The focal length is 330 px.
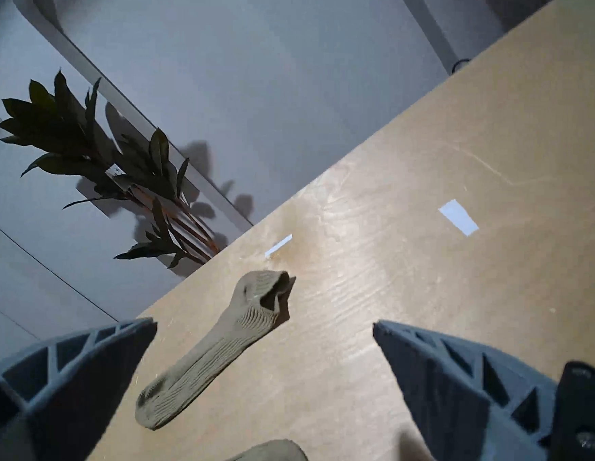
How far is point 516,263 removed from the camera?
0.194 meters

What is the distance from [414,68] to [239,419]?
165.5 centimetres

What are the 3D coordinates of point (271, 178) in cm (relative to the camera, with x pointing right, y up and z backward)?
(-14.2, 29.9, -188.0)

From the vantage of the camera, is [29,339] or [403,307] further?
[29,339]

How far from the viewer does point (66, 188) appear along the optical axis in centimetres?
174.8

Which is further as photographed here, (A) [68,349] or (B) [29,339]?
(B) [29,339]

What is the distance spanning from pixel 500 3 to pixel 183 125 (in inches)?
70.28

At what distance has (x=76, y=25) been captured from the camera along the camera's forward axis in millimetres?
1391

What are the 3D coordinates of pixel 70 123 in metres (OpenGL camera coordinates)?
(-0.967, 0.465, -1.263)

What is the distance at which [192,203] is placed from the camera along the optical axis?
172.4 centimetres

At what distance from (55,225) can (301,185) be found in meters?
1.548

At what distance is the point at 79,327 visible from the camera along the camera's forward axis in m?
2.025

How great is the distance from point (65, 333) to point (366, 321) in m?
2.515

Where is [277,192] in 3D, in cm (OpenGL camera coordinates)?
(-11.0, 22.2, -192.4)

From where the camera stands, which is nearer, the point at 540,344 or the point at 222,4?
the point at 540,344

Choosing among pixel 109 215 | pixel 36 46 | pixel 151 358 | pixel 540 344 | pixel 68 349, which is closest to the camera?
pixel 68 349

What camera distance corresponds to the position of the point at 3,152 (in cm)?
159.9

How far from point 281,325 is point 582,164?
0.261 m

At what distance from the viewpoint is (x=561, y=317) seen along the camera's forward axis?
0.156 m

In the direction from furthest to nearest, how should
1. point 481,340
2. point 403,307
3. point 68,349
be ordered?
point 403,307, point 481,340, point 68,349

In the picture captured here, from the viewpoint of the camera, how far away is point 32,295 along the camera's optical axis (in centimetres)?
186.7

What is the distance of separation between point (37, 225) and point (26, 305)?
570mm

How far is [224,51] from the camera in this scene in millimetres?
1543
